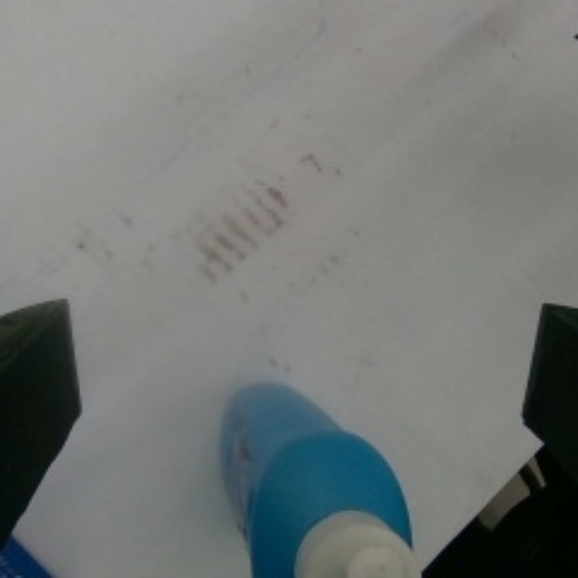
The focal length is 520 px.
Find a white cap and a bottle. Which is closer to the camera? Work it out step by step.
White cap: pixel (352, 547), depth ~ 13.0 cm
Bottle: pixel (309, 480), depth ~ 15.6 cm
Comparison: 13.0 < 15.6
Closer: white cap
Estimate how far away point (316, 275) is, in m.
0.335
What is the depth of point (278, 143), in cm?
33.8
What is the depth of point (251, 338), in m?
0.327
